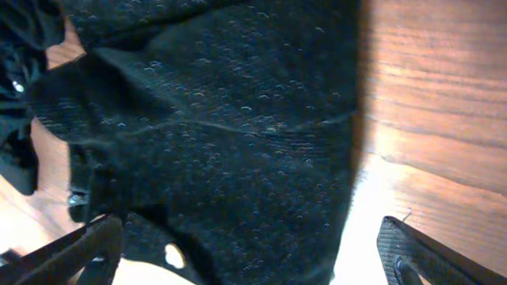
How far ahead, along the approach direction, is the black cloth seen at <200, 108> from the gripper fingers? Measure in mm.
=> About 112 millimetres.
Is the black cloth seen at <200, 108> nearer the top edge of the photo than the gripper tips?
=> Yes.
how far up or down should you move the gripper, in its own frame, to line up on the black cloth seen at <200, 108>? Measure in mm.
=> Up 14 millimetres.
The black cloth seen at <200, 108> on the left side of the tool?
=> Yes.
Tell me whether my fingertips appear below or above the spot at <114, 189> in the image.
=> Below.
